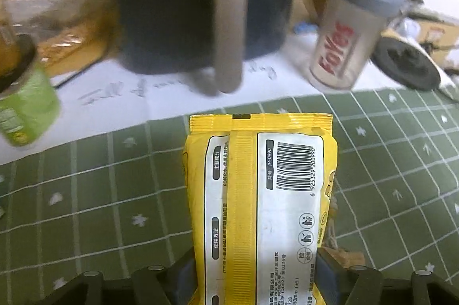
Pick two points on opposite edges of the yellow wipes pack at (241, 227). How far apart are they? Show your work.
Actual span ≈ 6.2 cm
Endpoints: (192, 227), (324, 227)
Span in pixels = 324 − 192 = 132 px
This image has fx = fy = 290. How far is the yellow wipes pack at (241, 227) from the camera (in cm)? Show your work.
Depth = focal length × actual span / span in pixels = 290 × 6.2 / 132 = 13.6 cm
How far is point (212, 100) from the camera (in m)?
0.36
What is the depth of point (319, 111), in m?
0.38
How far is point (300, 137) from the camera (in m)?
0.14
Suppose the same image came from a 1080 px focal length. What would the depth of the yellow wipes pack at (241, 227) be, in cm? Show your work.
Depth = focal length × actual span / span in pixels = 1080 × 6.2 / 132 = 50.7 cm
